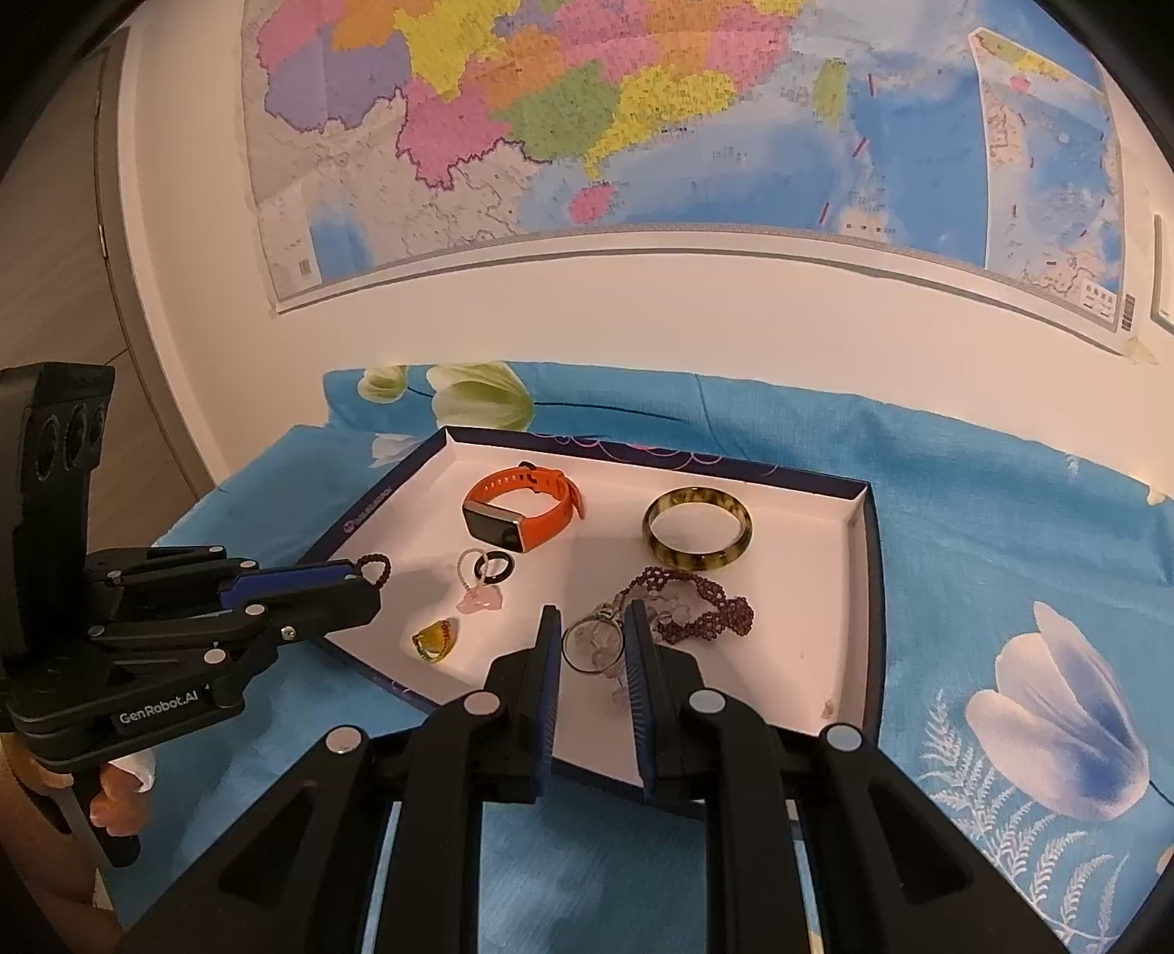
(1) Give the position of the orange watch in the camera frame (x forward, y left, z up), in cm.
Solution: (24.9, 5.5, -1.0)
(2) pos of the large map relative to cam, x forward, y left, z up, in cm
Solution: (21.3, -5.7, 23.8)
